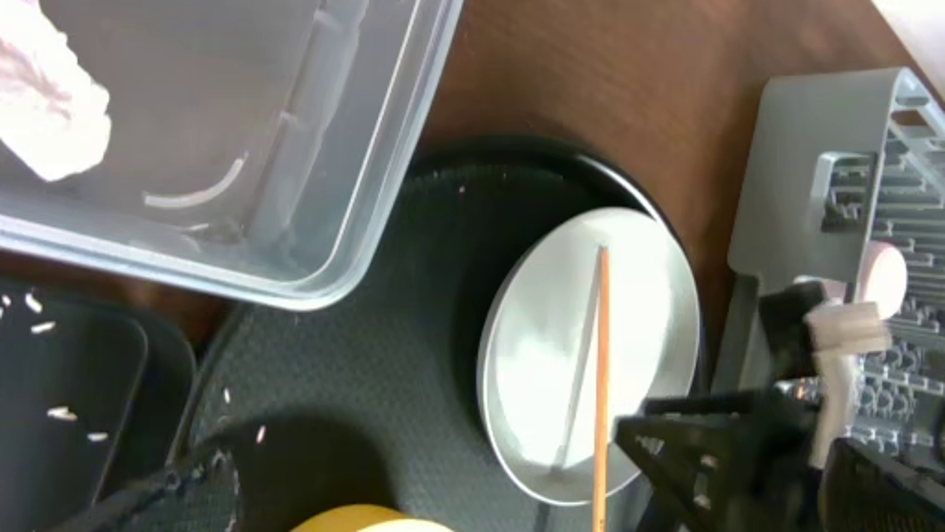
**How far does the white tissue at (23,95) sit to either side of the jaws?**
I'd say 141 millimetres to the left.

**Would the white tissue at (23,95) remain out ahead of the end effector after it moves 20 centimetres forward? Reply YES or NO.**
NO

